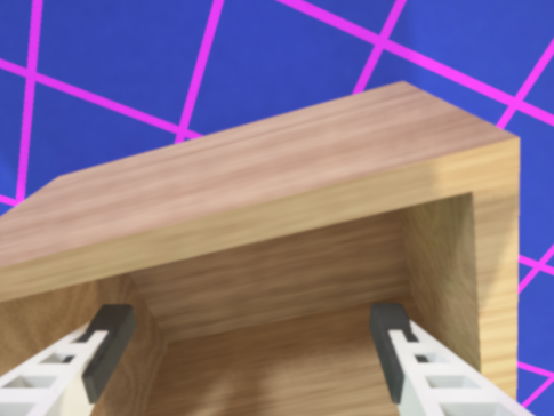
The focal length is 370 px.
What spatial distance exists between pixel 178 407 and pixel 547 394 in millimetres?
186

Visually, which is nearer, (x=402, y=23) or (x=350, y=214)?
(x=350, y=214)

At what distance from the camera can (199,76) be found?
0.404 ft

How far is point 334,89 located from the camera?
0.408ft

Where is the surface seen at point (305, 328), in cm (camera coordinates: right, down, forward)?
(1.2, 5.1, 15.7)

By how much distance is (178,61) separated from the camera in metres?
0.121

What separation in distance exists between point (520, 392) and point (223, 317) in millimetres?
159

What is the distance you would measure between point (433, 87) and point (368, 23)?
0.100 feet

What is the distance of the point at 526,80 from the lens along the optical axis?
122mm

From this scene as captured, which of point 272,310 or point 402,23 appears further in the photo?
point 272,310

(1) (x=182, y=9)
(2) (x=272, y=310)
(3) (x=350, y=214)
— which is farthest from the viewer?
(2) (x=272, y=310)

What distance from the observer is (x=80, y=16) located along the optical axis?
116mm

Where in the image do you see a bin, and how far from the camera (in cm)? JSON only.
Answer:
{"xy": [279, 294], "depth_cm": 16.0}

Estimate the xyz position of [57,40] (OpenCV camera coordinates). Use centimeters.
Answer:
(-7.0, -5.3, 11.9)

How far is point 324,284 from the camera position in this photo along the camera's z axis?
15.7 cm

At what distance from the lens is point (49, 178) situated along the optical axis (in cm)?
14.0

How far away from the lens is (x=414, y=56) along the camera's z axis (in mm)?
119

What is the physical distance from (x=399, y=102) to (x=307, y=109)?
0.033m
